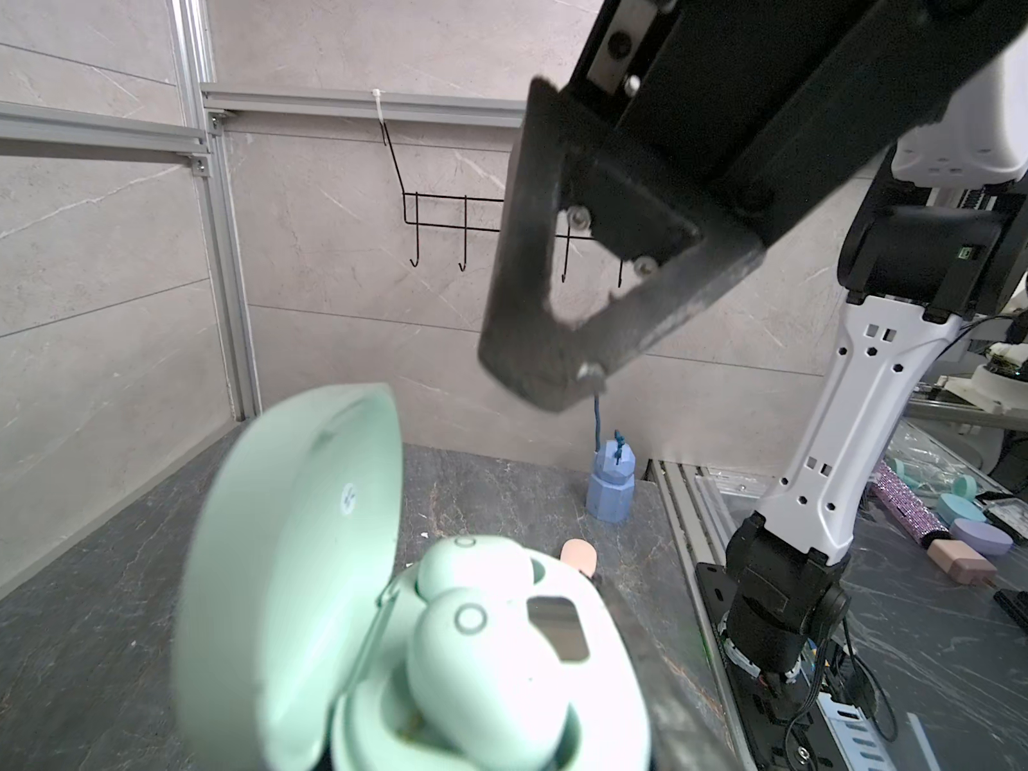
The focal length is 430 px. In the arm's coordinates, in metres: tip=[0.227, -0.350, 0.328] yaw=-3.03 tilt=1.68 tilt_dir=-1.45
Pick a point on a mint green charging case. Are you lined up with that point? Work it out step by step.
Mint green charging case: at (297, 619)
Where the gripper would land if lowered straight down: (492, 614)
Error right in the picture ~ -0.024 m
Error up in the picture ~ -0.033 m
Picture right, in the arm's axes = (cos(yaw), sin(yaw)) = (cos(-3.03), sin(-3.03)) = (-0.994, -0.111)
Picture up, in the arm's axes = (-sin(yaw), cos(yaw)) = (0.111, -0.994)
Move = error right * picture right + error up * picture up = -0.024 * (-0.994, -0.111) + (-0.033) * (0.111, -0.994) = (0.020, 0.035) m
Target = tip + move = (0.227, -0.350) + (0.020, 0.035) = (0.247, -0.315) m
Distance to move = sqrt(0.020**2 + 0.035**2) = 0.040 m
Lined up (within 0.02 m)? 0.040 >= 0.02, so no
